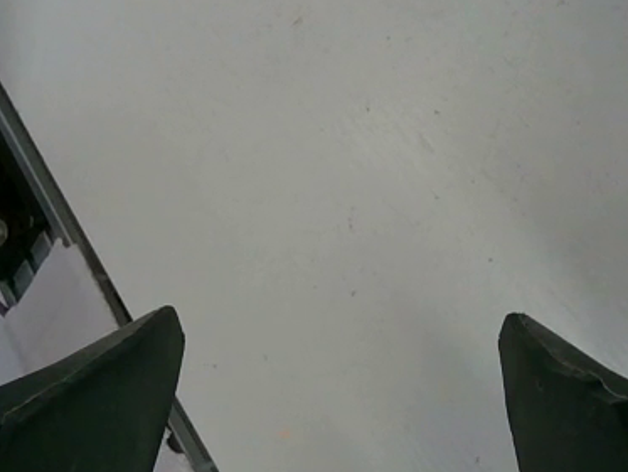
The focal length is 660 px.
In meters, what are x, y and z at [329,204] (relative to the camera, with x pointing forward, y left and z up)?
(0.332, -0.008, 0.016)

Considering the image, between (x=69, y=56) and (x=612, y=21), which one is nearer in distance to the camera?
(x=612, y=21)

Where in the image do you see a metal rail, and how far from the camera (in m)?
(34, 169), 0.488 m

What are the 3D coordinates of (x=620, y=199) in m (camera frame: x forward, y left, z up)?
(0.248, -0.119, 0.014)

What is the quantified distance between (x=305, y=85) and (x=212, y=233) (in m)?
0.10

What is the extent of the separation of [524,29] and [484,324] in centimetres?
12.7

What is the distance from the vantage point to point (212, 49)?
38.6 cm

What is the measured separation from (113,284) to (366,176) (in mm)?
197

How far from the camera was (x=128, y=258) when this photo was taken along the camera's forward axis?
1.383 feet

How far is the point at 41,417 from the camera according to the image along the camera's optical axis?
0.292 ft

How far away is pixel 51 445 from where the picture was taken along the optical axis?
3.57 inches

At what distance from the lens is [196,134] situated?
0.39m

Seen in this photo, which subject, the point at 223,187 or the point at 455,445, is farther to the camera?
the point at 223,187

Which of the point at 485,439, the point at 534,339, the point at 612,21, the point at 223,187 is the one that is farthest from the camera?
the point at 223,187

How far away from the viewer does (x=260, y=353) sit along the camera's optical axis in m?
0.35

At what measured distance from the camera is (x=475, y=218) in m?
0.28

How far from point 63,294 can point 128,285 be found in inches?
2.69

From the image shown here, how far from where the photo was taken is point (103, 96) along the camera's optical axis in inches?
17.53
